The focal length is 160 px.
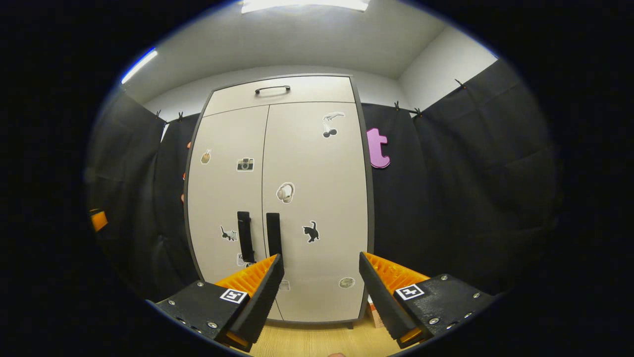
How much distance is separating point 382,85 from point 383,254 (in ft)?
8.644

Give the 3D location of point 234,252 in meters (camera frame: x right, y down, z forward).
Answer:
(-0.224, 0.212, 0.339)

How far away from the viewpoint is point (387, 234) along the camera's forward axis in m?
0.783

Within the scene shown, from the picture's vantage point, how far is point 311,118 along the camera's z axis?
0.406 meters

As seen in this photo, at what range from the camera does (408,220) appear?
2.617 ft

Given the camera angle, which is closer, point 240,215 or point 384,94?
point 240,215

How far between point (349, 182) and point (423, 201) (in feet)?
2.482

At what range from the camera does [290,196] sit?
36.9cm

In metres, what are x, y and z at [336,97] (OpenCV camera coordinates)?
(0.057, -0.295, 0.423)

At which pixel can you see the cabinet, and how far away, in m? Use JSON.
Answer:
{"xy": [277, 198], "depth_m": 0.367}

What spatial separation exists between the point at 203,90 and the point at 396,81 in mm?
3051

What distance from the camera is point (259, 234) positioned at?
35.1 centimetres

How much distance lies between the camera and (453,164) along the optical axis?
682 mm

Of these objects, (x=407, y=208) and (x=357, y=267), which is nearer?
(x=357, y=267)

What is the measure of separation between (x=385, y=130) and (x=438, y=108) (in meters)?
0.481

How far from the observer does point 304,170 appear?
0.380 m

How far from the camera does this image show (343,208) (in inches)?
14.32

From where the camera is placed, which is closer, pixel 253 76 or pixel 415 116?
pixel 415 116
